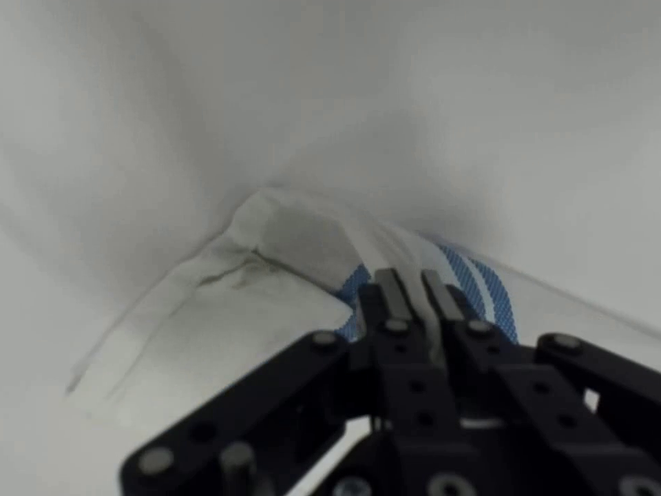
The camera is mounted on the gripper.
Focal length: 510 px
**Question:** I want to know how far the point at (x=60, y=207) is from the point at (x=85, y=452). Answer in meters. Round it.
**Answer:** 0.18 m

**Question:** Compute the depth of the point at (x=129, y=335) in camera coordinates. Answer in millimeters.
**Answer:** 237 mm

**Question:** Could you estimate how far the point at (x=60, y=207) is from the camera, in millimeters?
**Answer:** 202 mm

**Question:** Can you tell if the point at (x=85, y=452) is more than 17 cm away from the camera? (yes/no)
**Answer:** Yes

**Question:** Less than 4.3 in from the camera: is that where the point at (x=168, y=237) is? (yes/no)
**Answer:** No

